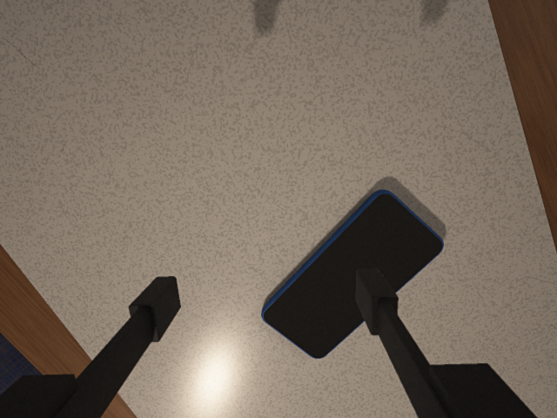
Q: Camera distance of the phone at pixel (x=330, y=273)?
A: roughly 8.5 inches
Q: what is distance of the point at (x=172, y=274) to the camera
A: roughly 9.1 inches
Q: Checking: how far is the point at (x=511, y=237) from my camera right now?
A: roughly 8.4 inches
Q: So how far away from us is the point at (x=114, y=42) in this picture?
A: roughly 7.4 inches
